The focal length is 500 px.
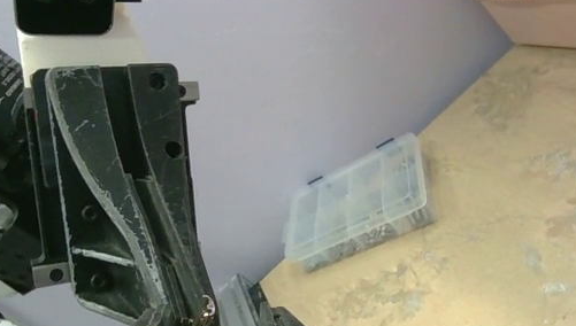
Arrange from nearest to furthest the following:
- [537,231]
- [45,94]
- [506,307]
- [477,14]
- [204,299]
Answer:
[204,299]
[45,94]
[506,307]
[537,231]
[477,14]

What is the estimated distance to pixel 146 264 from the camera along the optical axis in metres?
0.162

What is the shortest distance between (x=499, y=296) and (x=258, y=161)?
371mm

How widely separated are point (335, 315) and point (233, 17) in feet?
1.299

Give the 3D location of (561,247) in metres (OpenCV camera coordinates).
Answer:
(0.249, 0.079, 0.485)

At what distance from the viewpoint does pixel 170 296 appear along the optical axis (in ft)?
0.506

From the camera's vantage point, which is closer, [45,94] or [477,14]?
[45,94]

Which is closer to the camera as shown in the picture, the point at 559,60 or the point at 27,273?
the point at 27,273

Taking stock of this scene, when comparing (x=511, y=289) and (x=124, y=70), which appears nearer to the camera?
(x=124, y=70)

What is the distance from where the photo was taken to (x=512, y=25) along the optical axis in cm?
70.2

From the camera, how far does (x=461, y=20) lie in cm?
73.8

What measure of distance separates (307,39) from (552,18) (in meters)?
0.284

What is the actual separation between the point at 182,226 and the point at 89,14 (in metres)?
0.109

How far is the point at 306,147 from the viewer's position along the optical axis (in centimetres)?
74.7

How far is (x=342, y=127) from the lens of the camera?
0.751 m

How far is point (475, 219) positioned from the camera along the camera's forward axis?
57.3 cm

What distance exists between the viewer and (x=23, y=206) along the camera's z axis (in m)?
0.291

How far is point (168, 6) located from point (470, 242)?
0.451 m

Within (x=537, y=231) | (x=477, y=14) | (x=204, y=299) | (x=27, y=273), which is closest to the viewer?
(x=204, y=299)

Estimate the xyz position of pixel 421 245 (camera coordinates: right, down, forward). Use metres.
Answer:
(0.152, 0.096, 0.595)

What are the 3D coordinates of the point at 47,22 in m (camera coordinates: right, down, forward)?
(-0.104, -0.061, 0.211)

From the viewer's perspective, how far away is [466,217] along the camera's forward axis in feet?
1.916

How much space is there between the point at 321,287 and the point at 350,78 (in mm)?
293
